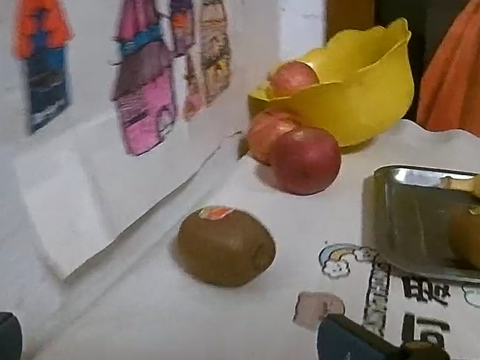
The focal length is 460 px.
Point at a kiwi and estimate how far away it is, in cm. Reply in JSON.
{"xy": [222, 246], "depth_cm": 28.3}
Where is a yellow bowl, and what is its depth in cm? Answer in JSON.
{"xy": [365, 88], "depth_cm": 44.8}
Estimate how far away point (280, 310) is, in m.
0.278
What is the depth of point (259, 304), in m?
0.285
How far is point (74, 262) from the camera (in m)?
0.246
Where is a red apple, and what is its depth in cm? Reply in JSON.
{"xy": [306, 159], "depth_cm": 40.8}
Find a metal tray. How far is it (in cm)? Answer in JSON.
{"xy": [414, 209], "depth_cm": 38.7}
